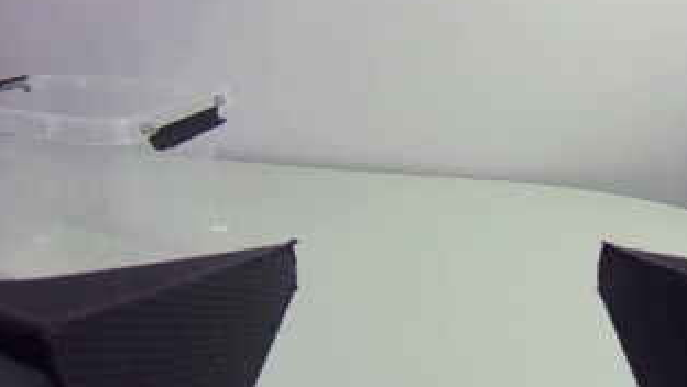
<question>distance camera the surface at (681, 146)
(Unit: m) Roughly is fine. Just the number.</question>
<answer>0.72</answer>
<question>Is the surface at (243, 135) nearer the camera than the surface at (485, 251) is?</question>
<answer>No.</answer>
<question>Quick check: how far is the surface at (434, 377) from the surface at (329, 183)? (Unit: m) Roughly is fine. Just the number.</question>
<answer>0.43</answer>
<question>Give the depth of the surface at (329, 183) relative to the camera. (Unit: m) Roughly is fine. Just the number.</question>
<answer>0.75</answer>
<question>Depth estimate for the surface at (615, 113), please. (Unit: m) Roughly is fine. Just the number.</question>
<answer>0.72</answer>
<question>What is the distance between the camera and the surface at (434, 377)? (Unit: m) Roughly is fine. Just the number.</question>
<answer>0.35</answer>
